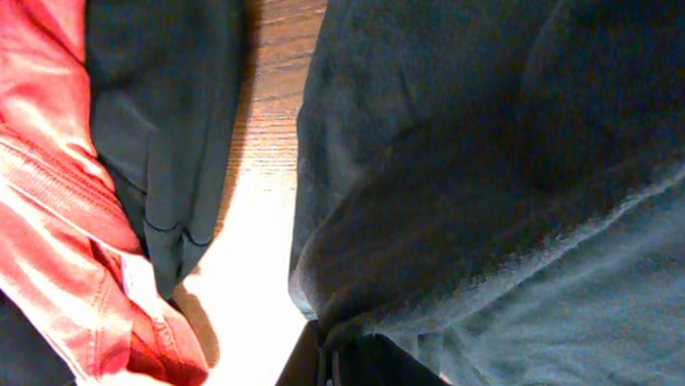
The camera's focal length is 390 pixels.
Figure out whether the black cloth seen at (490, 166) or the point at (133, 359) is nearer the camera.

The black cloth seen at (490, 166).

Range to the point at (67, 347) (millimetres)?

213 mm.

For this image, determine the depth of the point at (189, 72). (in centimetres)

16.2 cm.

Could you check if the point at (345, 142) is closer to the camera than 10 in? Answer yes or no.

Yes.

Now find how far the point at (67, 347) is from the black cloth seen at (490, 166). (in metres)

0.242 m.

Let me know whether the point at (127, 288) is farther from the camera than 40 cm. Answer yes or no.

No.

